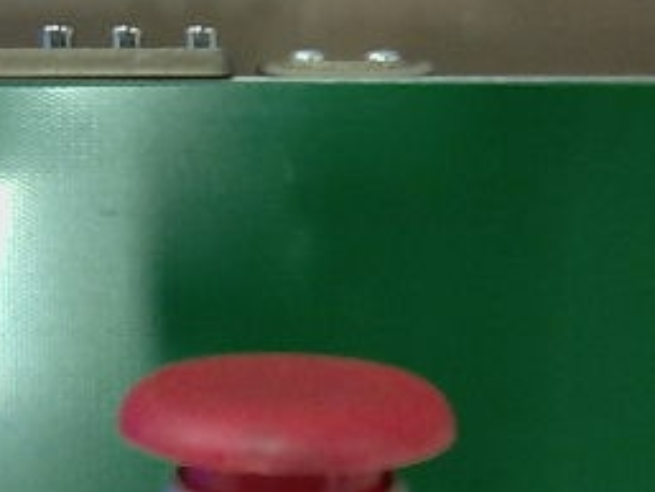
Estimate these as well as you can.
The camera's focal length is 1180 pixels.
Work out how far the surface at <398, 172> is from the camera's viewpoint.
[a] 92.4 centimeters
[b] 11.8 centimeters
[c] 23.4 centimeters
[d] 46.5 centimeters
-> c
Work out how far the surface at <146, 54> is from the camera's viewpoint.
[a] 8.7 centimeters
[b] 5.4 centimeters
[c] 22.7 centimeters
[d] 14.0 centimeters
-> c
Work out how far the surface at <268, 485> is from the camera's viewpoint.
[a] 26.9 centimeters
[b] 13.3 centimeters
-> b
Work out how far the surface at <286, 477> is from the camera's viewpoint.
[a] 28.8 centimeters
[b] 62.6 centimeters
[c] 13.3 centimeters
[d] 6.1 centimeters
-> c
Work out how far the surface at <595, 235> is from the camera's viewpoint.
[a] 23.9 centimeters
[b] 11.8 centimeters
-> a
Work out how far the surface at <587, 449> is from the camera's viewpoint.
[a] 24.4 centimeters
[b] 63.5 centimeters
[c] 102.4 centimeters
[d] 39.3 centimeters
-> a
Work out how far the surface at <105, 34> is from the camera's viewpoint.
[a] 45.8 centimeters
[b] 29.1 centimeters
[c] 71.9 centimeters
[d] 18.5 centimeters
-> b
